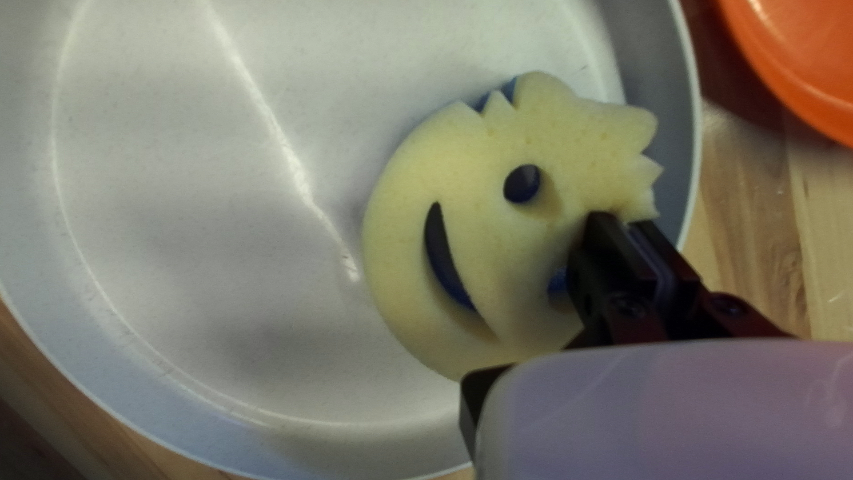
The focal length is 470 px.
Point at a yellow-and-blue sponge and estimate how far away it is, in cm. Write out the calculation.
Pixel: (480, 213)
Endpoints: (411, 354), (583, 98)
Size in the image = √((583 − 411)² + (354 − 98)²) = 308 px
Physical size ≈ 10.2 cm
Distance = focal length × physical size / size in the image = 470 × 10.2 / 308 = 15.6 cm
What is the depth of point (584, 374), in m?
0.07
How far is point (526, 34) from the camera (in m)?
0.17
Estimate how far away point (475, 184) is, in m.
0.15
